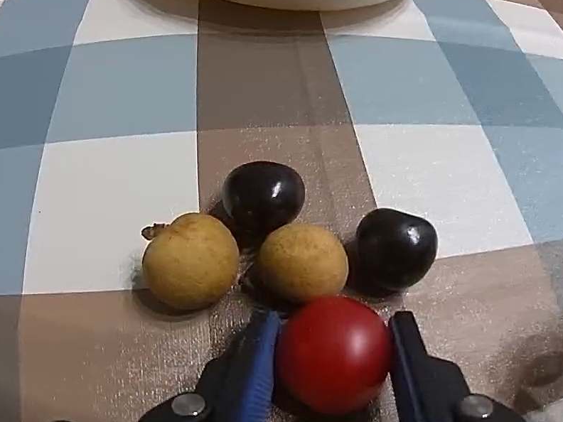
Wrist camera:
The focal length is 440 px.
If my eyes are on the larger yellow-brown fruit @ 192,256 and I'm where the camera is, should I glance left or right to spot the small red tomato @ 335,349?

Right

If the small red tomato @ 335,349 were nudged slightly rightward in the image, would it get farther sideways from the larger yellow-brown fruit @ 192,256?

Yes

